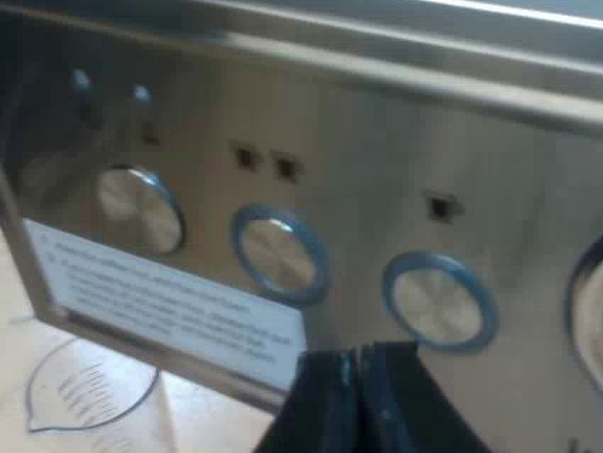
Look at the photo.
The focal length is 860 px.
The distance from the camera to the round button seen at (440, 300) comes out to one hundred thirty-six millimetres.
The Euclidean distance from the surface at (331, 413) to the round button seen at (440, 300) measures forty-six millimetres.
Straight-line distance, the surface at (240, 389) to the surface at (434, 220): seventy-three millimetres.
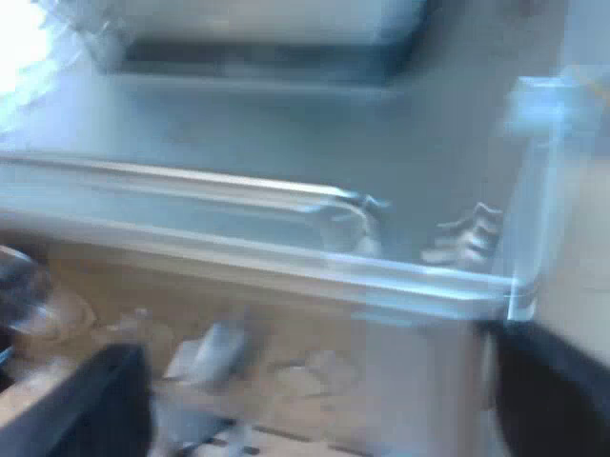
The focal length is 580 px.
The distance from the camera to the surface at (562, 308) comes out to four hundred seventy-five millimetres.
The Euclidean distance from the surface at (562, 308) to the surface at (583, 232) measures eighty-five millimetres.
